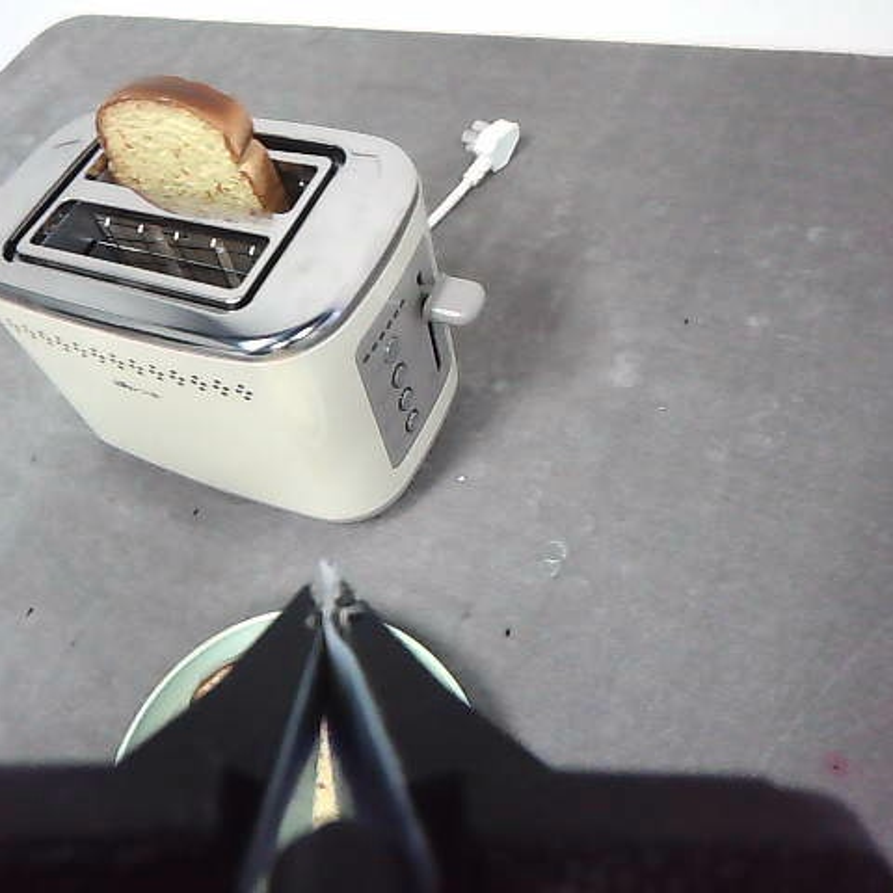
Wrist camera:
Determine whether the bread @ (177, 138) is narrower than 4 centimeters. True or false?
False

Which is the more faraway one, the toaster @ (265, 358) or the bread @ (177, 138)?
The bread

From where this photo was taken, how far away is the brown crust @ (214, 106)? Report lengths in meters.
0.430 meters

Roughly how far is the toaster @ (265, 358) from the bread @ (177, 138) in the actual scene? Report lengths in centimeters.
14.9 centimeters

